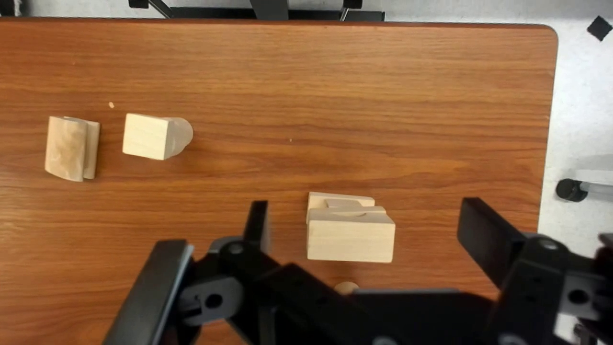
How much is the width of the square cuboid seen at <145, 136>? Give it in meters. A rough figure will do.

0.03m.

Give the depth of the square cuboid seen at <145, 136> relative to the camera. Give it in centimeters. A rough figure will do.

26cm.

